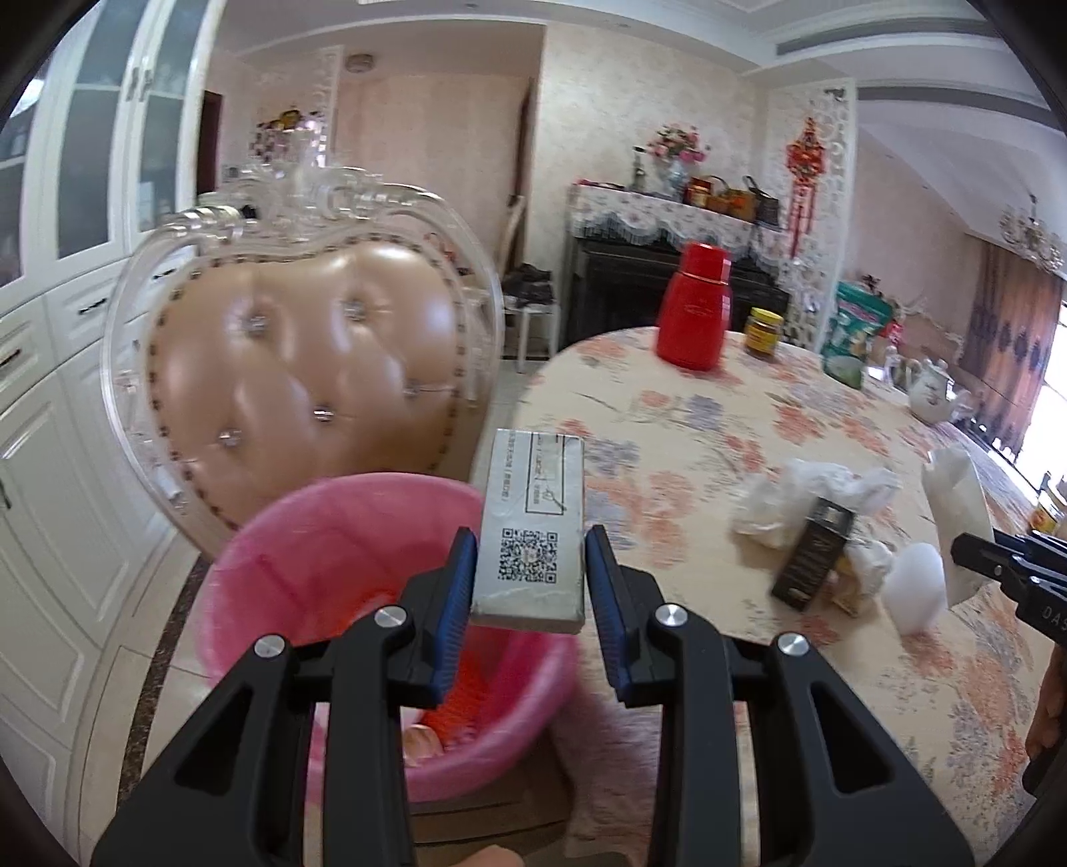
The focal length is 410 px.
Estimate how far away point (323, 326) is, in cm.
41.3
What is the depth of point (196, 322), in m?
0.321
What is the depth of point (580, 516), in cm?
12.5
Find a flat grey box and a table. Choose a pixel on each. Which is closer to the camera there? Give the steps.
Flat grey box: at (533, 527), depth ≈ 12.2 cm
Table: at (700, 427), depth ≈ 52.5 cm
Depths: 12.2 < 52.5
Closer: flat grey box
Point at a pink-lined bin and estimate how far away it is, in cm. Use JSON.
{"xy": [320, 534], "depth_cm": 30.1}
